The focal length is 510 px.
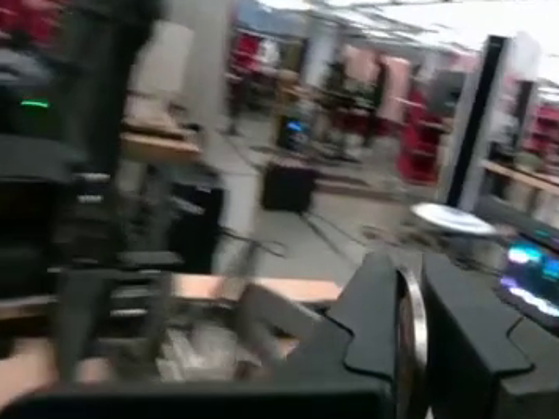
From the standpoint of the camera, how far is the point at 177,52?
2.256 m

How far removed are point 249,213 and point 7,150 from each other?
11.925 feet

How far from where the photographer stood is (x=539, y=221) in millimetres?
3133

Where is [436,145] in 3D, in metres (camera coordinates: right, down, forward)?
(1.502, -0.607, 4.691)

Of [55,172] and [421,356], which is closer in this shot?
[421,356]

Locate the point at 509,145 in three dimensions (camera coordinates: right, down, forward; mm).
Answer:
(1862, -516, 3911)

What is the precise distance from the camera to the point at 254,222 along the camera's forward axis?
3.755 metres

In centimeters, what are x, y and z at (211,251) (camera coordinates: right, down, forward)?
(-30.8, 19.5, 248.7)

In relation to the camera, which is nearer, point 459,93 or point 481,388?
point 481,388

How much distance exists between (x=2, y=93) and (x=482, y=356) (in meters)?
0.328

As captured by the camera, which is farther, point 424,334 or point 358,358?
point 424,334

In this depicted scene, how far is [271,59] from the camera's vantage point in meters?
5.286

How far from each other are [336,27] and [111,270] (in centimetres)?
538.8

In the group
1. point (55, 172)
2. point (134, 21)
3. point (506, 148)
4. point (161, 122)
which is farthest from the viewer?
point (506, 148)

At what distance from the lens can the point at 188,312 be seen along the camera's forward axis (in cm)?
40.1

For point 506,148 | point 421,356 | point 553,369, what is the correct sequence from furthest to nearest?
point 506,148, point 421,356, point 553,369

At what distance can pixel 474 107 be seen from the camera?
2.365 m

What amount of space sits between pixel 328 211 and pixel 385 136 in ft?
4.929

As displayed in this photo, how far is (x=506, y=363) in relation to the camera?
0.059 m

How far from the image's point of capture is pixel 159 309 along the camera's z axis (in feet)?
1.074

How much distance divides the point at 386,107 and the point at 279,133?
3.852ft

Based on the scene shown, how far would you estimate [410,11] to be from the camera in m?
5.130

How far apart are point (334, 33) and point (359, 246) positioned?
2675 millimetres
